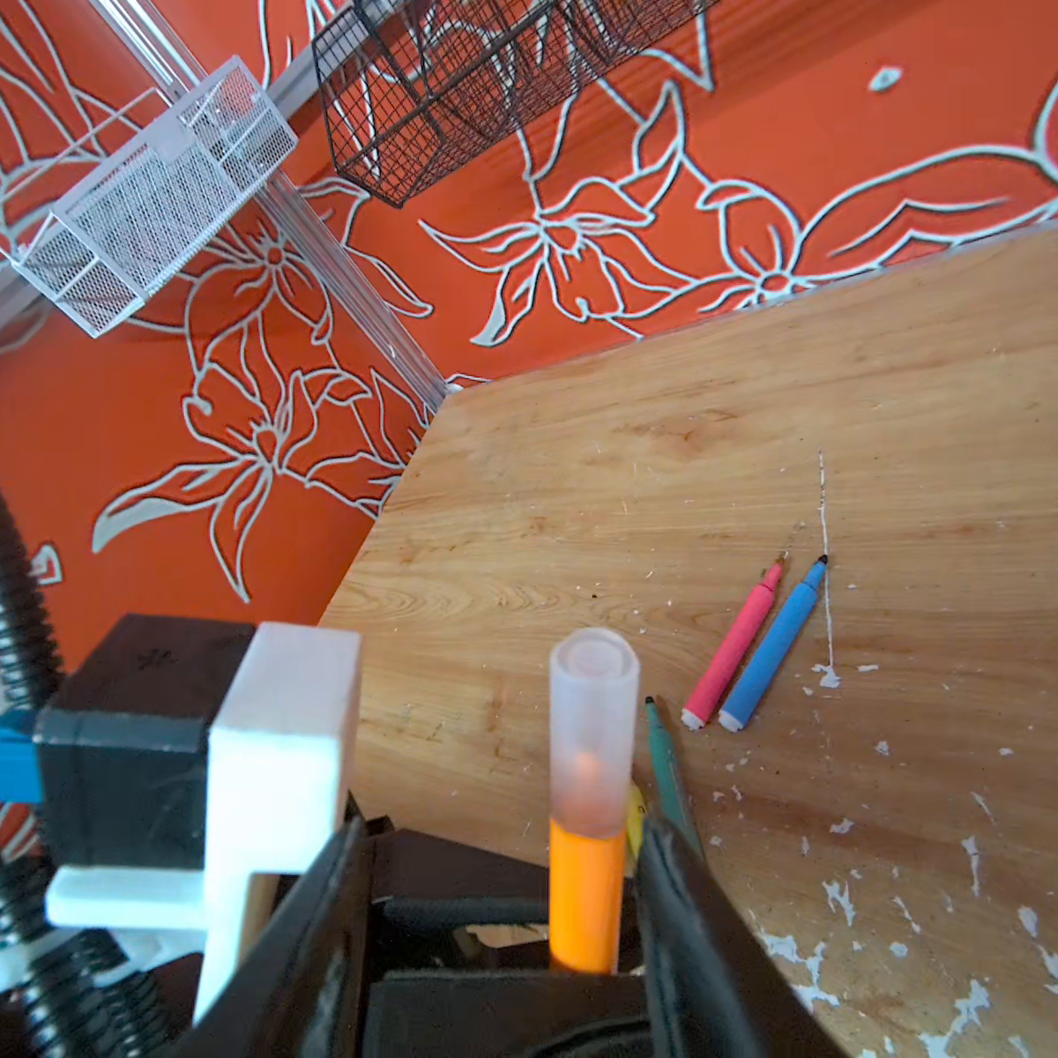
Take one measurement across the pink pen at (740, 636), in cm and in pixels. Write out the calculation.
Physical span ≈ 12.1 cm
Opposite edges: (689, 727), (783, 563)
Apparent span = √((783 - 689)² + (727 - 563)²) = 189 px
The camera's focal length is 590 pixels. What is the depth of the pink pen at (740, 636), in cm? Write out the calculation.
Distance = focal length · physical span / apparent span = 590 · 12.1 / 189 = 37.8 cm
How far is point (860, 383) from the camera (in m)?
0.461
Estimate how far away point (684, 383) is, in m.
0.588
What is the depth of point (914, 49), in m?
0.432
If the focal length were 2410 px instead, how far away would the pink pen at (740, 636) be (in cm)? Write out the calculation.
Distance = focal length · physical span / apparent span = 2410 · 12.1 / 189 = 154.3 cm
